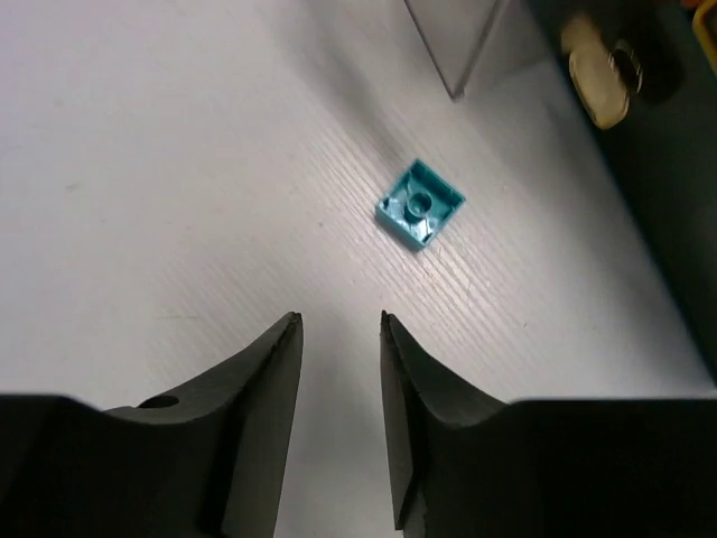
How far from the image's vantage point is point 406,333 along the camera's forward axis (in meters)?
0.122

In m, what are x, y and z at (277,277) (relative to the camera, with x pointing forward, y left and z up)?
(0.237, 0.044, -0.001)

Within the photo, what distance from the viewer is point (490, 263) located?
0.234 m

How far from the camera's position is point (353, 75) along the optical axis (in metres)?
0.241

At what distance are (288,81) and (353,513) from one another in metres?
0.236

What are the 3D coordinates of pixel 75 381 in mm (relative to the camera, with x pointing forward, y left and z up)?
(238, 155, -58)

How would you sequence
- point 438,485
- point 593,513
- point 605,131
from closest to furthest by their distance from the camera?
point 593,513
point 438,485
point 605,131

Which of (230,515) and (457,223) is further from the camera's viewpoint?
(457,223)

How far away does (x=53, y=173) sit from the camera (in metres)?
0.243

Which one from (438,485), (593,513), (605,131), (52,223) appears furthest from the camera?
(52,223)

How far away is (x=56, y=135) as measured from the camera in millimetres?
244

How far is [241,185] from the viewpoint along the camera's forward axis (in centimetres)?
24.0

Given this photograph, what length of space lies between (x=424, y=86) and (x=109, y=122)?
17.6 centimetres

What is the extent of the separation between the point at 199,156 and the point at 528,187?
0.180 meters

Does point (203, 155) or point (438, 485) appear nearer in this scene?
point (438, 485)

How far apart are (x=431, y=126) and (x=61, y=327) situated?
232mm

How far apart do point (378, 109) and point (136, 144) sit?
0.136m

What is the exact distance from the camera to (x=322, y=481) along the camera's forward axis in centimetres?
23.2

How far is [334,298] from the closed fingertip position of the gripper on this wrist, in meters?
0.087

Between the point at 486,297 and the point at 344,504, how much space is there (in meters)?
0.133

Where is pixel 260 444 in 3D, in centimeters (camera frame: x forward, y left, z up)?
(9.4, 2.1, -3.6)

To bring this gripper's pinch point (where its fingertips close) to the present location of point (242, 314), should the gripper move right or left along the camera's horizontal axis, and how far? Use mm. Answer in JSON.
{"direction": "left", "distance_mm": 56}

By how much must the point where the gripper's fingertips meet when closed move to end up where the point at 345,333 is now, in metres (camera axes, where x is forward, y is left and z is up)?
(0.085, 0.001, -0.014)

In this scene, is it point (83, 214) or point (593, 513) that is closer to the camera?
point (593, 513)

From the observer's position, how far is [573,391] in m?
0.230

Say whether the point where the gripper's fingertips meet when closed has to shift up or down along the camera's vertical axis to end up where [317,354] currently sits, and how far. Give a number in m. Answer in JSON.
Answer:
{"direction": "down", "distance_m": 0.026}

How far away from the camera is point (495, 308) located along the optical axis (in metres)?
0.233
